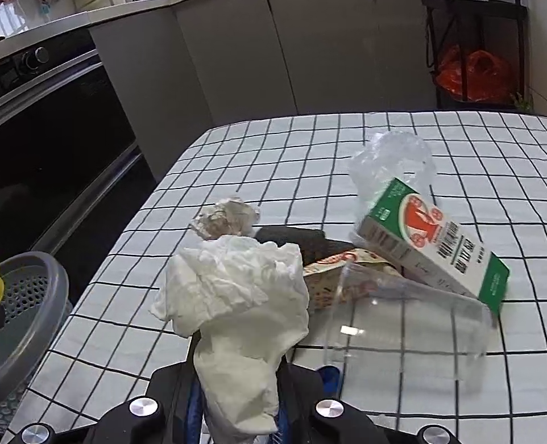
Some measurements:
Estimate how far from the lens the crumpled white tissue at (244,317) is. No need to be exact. 10 cm from the camera.
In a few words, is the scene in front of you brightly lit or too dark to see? Brightly lit, easy to see
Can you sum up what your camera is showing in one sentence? My gripper is holding a crumpled white tissue above a white tiled floor, with a carton, a clear cup and other litter lying behind it.
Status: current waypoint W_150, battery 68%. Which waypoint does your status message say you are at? The status message says I am at waypoint W_150.
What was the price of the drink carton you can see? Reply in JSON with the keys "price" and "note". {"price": null, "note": "I can't tell the price from the photo"}
